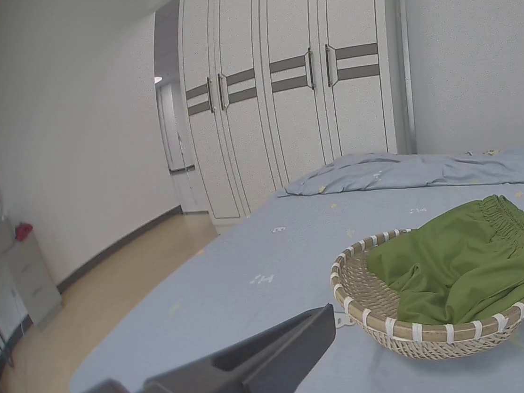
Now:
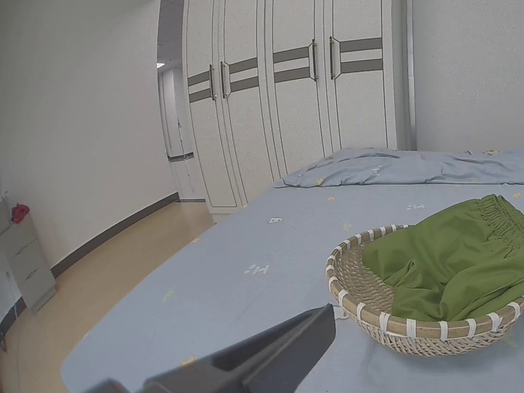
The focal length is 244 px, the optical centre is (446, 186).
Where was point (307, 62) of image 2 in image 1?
[304, 71]
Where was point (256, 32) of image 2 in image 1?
[251, 43]
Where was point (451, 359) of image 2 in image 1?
[458, 362]
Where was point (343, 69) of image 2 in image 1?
[340, 76]
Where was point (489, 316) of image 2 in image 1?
[495, 318]
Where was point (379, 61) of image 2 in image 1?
[375, 66]
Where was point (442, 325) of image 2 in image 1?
[448, 328]
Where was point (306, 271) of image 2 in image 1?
[311, 279]
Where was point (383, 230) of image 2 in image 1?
[386, 235]
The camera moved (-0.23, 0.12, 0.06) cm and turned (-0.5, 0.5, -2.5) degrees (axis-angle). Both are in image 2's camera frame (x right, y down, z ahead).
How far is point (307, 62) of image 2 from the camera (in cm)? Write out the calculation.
In image 1: (304, 71)
Lens distortion: too large to triangulate
Estimated depth ≈ 122.1 cm
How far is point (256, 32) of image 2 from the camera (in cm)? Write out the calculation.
In image 1: (251, 43)
Lens distortion: too large to triangulate
Estimated depth ≈ 112.1 cm
